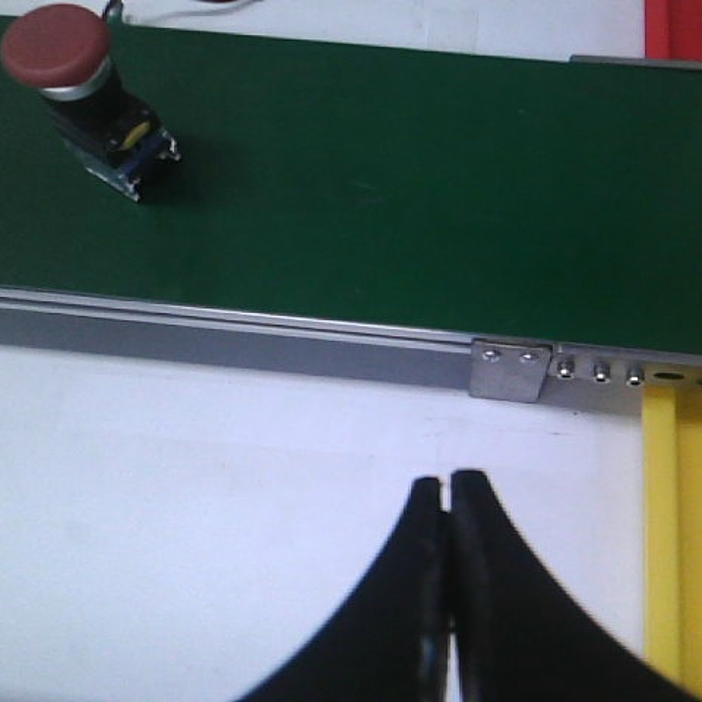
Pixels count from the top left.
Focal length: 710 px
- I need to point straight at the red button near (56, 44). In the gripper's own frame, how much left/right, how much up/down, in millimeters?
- left 138 millimetres and up 78 millimetres
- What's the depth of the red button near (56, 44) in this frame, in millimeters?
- 256 millimetres
